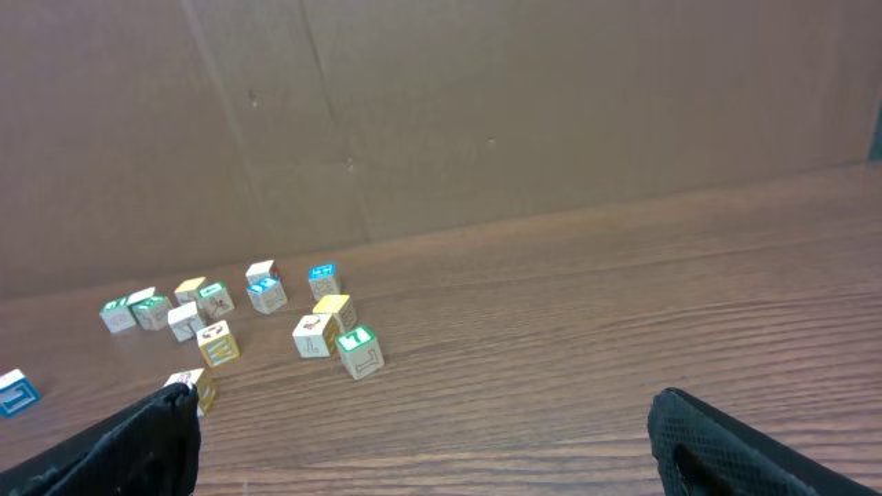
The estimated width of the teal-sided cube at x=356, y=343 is 3.3 cm.
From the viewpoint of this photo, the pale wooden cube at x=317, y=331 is 41.5 cm away.
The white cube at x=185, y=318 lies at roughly 49.5 cm from the camera.
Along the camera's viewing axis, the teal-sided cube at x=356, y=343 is 38.3 cm out.
